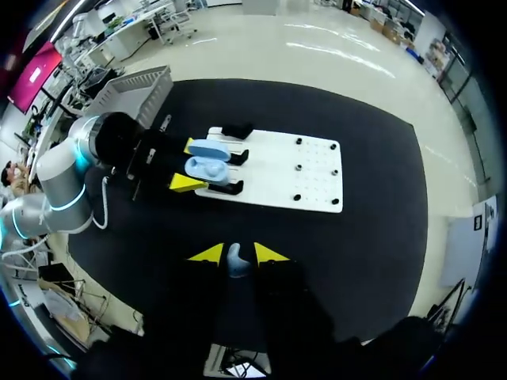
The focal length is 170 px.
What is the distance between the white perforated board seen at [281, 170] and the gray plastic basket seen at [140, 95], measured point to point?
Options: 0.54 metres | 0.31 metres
0.54 metres
